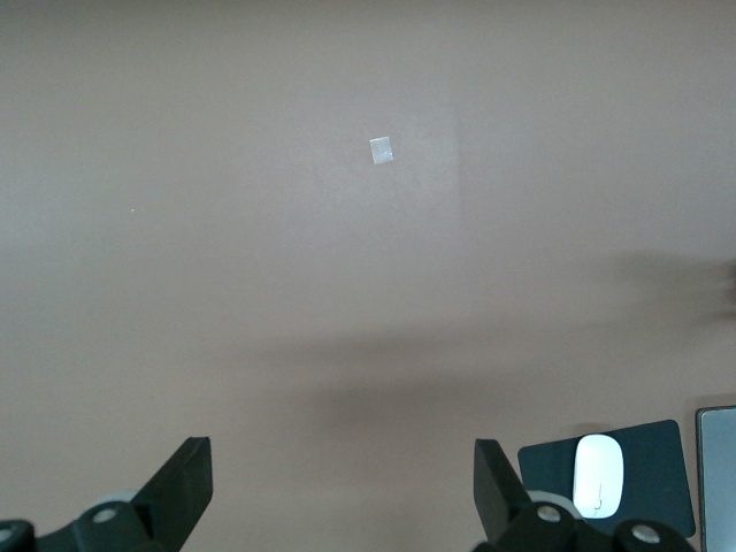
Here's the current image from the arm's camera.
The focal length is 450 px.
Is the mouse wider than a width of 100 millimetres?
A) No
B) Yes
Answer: A
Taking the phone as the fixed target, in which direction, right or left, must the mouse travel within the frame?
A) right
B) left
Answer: A
